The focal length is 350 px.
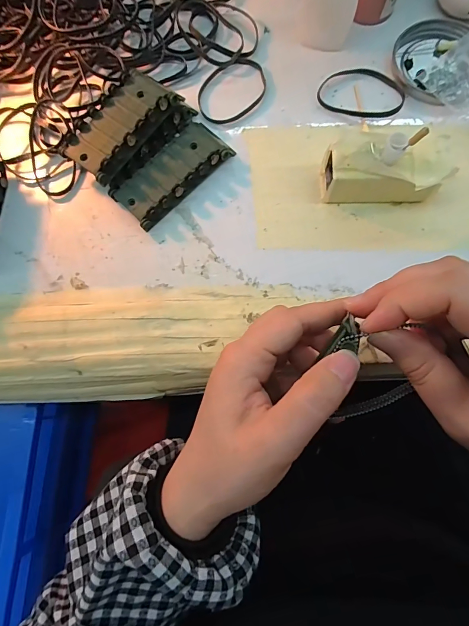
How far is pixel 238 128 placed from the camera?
294 millimetres

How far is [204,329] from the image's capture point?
0.253 m

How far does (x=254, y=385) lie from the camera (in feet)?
0.587

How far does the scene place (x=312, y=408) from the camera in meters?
0.149

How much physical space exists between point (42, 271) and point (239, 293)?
0.499ft

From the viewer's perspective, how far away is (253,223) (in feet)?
0.897

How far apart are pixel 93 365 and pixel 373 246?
221 millimetres

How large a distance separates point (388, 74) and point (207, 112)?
156 mm

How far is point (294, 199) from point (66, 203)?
18.1 cm

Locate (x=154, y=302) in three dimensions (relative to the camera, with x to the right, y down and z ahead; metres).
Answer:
(-0.058, -0.007, 0.256)

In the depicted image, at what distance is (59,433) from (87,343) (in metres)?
0.216

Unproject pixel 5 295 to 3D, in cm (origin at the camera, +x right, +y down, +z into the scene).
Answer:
(-17.1, -1.3, 26.4)

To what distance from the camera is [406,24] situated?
30.6cm

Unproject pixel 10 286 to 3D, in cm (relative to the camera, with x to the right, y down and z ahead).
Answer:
(-17.0, -2.0, 26.8)

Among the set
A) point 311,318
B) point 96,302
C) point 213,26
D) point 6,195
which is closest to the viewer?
point 311,318

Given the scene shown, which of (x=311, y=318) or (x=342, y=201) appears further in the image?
(x=342, y=201)

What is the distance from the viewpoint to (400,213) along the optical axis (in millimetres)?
271

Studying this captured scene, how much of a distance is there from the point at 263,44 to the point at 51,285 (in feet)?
0.901

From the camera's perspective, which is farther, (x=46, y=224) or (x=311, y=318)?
(x=46, y=224)

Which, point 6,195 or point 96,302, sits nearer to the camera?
point 96,302

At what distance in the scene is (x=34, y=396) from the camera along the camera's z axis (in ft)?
0.851

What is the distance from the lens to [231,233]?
10.71 inches

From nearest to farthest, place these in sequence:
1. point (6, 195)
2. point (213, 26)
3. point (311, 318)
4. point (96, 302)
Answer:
point (311, 318) < point (96, 302) < point (6, 195) < point (213, 26)
